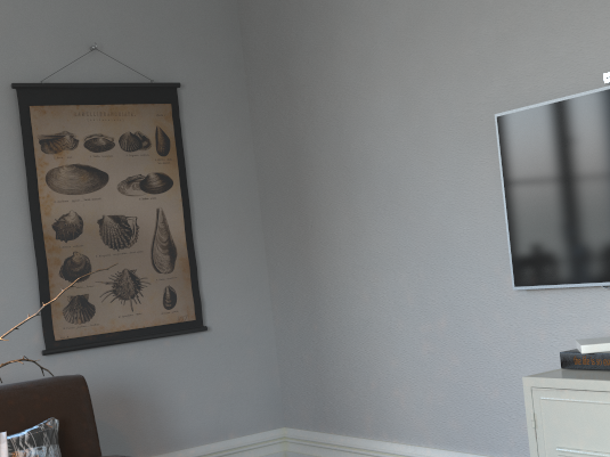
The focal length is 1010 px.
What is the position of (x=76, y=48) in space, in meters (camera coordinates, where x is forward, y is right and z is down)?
(4.38, -0.99, -0.78)

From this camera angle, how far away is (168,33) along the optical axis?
4644 millimetres

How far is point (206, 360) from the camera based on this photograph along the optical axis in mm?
4610

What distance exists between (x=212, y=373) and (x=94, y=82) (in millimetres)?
1412

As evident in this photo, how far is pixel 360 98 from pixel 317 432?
5.01ft

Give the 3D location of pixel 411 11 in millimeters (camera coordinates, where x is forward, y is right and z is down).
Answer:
(3900, 397, -815)

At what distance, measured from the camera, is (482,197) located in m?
3.67

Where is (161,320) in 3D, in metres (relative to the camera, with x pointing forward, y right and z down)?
(4.45, -0.64, 0.41)

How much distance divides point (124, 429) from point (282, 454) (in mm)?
815

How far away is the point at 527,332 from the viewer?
3.54m

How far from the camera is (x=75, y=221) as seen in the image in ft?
14.0

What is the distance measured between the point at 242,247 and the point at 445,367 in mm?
1293

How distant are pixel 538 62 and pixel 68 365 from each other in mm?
2246

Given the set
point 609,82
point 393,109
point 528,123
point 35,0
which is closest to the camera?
point 609,82

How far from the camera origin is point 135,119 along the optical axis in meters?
4.46

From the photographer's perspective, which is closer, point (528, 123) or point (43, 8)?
point (528, 123)

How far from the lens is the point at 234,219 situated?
476cm

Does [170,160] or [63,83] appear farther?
[170,160]

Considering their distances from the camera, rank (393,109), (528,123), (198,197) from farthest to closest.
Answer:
(198,197), (393,109), (528,123)

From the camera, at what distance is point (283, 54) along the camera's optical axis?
460 centimetres

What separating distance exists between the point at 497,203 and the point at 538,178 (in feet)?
0.79

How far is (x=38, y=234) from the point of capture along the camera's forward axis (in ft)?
13.6
